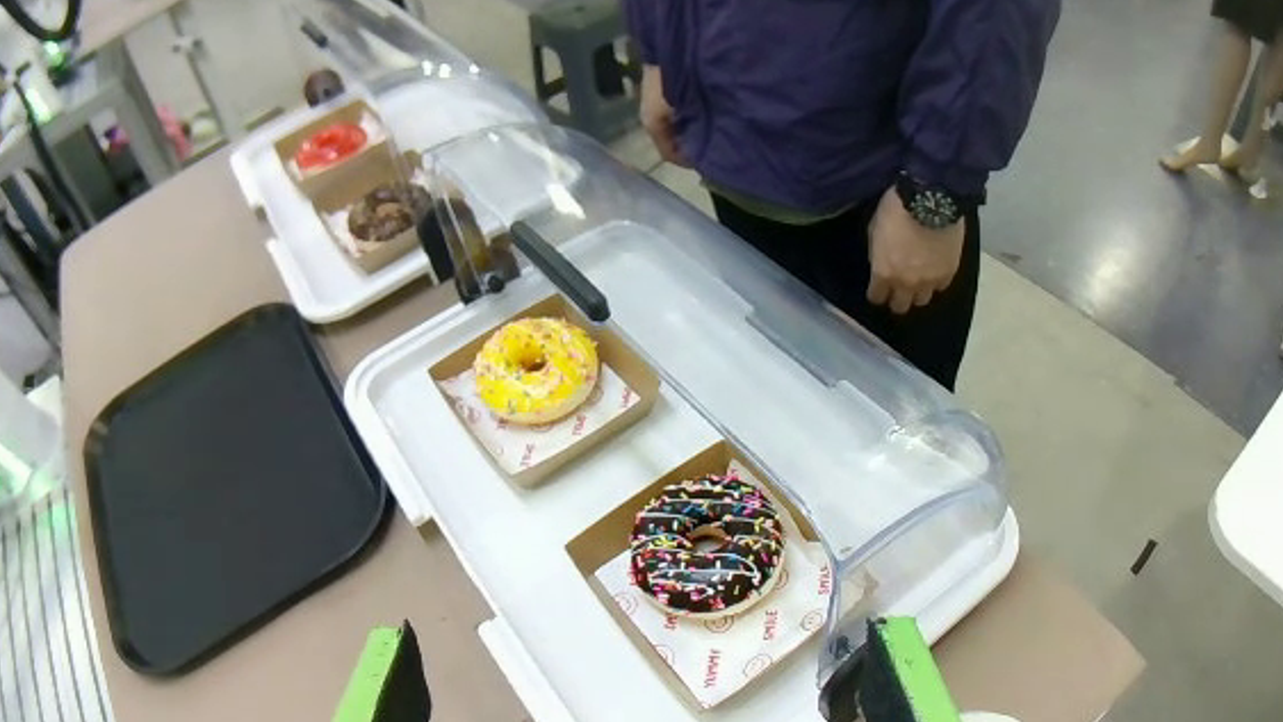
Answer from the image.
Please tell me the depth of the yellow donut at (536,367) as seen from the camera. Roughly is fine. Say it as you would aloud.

sixty-three centimetres

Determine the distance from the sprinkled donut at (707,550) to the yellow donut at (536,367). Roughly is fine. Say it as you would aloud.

twenty-two centimetres

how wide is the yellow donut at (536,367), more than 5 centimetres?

yep

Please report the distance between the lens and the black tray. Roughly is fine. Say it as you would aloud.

sixty centimetres

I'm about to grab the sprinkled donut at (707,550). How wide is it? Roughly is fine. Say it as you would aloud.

nine centimetres

